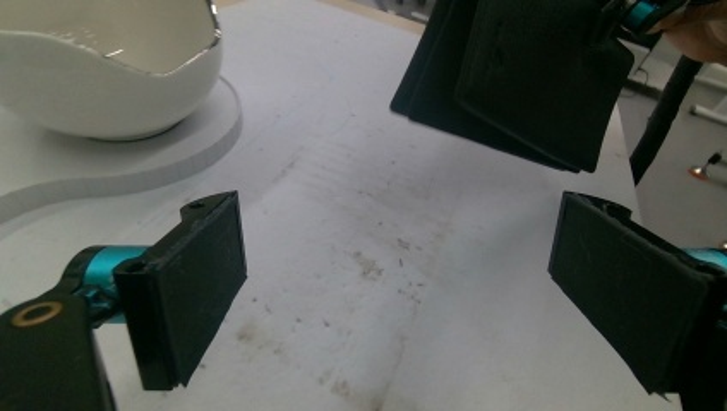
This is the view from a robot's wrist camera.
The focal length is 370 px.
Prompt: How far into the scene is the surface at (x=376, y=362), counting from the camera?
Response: Roughly 17.9cm from the viewpoint.

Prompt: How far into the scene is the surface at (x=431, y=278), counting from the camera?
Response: Roughly 22.2cm from the viewpoint.

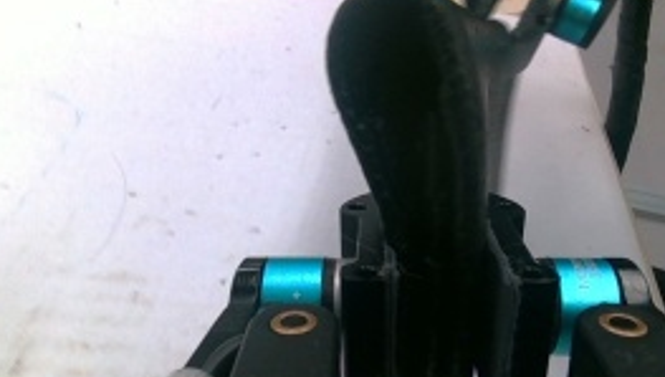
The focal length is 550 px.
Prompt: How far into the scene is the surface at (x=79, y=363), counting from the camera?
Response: Roughly 20.7cm from the viewpoint.

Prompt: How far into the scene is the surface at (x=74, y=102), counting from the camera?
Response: Roughly 32.4cm from the viewpoint.

